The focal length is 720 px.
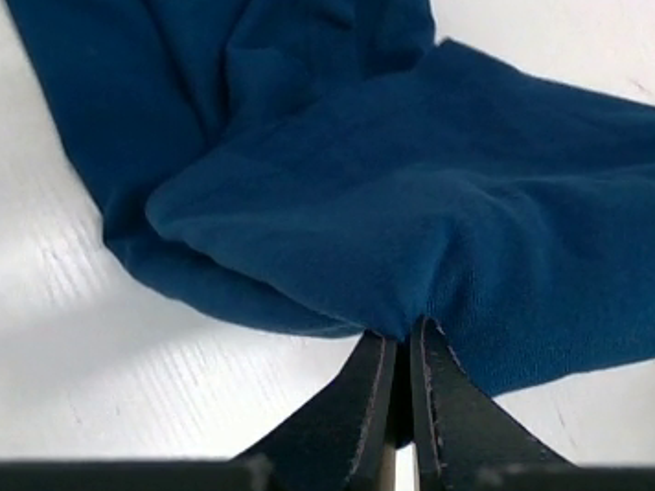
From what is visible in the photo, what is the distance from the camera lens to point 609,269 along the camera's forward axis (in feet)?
0.541

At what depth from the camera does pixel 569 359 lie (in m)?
0.159

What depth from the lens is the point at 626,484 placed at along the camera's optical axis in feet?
0.104

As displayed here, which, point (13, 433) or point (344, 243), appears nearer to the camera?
point (344, 243)

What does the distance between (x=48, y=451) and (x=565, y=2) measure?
1.219 feet

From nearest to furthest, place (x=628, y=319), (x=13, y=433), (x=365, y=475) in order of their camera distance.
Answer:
(x=365, y=475)
(x=628, y=319)
(x=13, y=433)

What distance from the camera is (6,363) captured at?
0.308 meters

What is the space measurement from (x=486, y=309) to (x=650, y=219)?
55 mm

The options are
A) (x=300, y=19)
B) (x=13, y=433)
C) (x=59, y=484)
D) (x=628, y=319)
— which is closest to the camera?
(x=59, y=484)

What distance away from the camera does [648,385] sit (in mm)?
441

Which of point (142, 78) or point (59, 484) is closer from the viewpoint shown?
point (59, 484)

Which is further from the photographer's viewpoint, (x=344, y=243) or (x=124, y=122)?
(x=124, y=122)

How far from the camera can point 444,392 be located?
9.9cm

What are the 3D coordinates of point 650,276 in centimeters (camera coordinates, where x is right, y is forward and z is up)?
(7.8, 16.6, -0.8)

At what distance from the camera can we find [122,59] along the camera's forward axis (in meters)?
0.322

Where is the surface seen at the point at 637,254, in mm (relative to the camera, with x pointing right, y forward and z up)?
(75, 168, -2)

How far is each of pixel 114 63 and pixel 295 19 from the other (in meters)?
0.085

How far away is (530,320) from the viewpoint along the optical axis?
15.5cm

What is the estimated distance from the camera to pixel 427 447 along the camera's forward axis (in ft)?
0.268

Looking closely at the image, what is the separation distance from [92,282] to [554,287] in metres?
0.221

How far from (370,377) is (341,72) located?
10.53 inches

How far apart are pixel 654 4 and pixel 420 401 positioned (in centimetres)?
45.7

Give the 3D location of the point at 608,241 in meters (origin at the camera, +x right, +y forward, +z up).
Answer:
(0.068, 0.168, 0.001)
